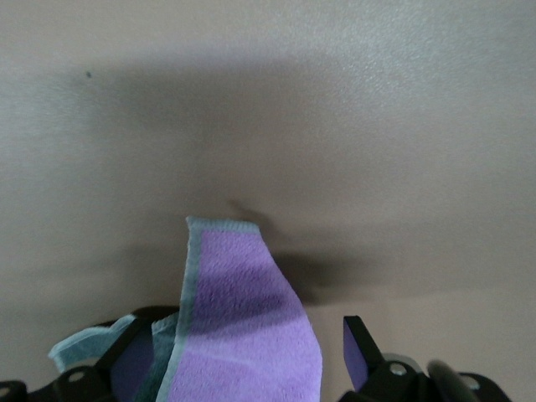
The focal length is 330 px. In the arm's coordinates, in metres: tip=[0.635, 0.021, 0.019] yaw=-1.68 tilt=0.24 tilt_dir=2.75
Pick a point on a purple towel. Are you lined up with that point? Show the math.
Purple towel: at (246, 345)
Where the gripper would land: (250, 310)
Error right in the image ≈ -0.003 m
Error up in the image ≈ -0.021 m
Image right, in the arm's axes = (cos(yaw), sin(yaw)) = (cos(-1.68), sin(-1.68)) = (-0.109, -0.994)
Image up, in the arm's axes = (-sin(yaw), cos(yaw)) = (0.994, -0.109)
Move = error right × image right + error up × image up = -0.003 × (-0.109, -0.994) + (-0.021) × (0.994, -0.109) = (-0.021, 0.005) m
Target = tip + move = (0.635, 0.021) + (-0.021, 0.005) = (0.614, 0.026) m
Length of the move = √((-0.021)² + 0.005²) = 0.022 m
Lined up (within 0.02 m)? 0.022 ≥ 0.02, so no
